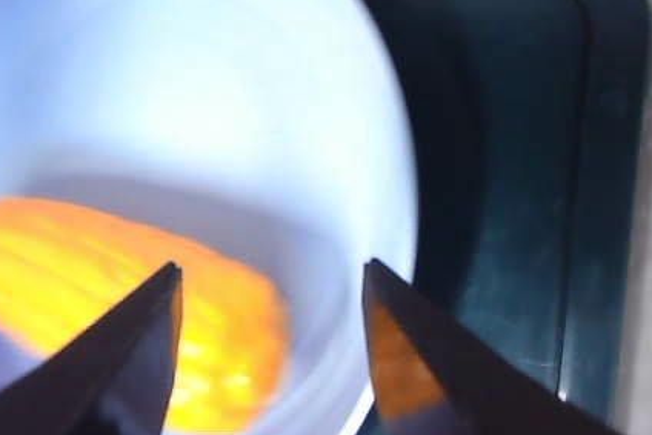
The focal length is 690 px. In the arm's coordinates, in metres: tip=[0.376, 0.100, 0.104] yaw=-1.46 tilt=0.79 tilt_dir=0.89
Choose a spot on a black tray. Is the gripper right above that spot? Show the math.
Black tray: pixel (515, 34)
Where the gripper would land: (427, 267)
Error right in the image ≈ 0.026 m
Error up in the image ≈ 0.058 m
Image right, in the arm's axes = (cos(yaw), sin(yaw)) = (cos(-1.46), sin(-1.46)) = (0.111, -0.994)
Image up, in the arm's axes = (-sin(yaw), cos(yaw)) = (0.994, 0.111)
Move = error right × image right + error up × image up = 0.026 × (0.111, -0.994) + 0.058 × (0.994, 0.111) = (0.061, -0.019) m
New position = tip + move = (0.376, 0.100) + (0.061, -0.019) = (0.437, 0.081) m
Distance to move = √(0.061² + (-0.019)²) = 0.064 m
Lined up (within 0.02 m)? 0.064 ≥ 0.02, so no
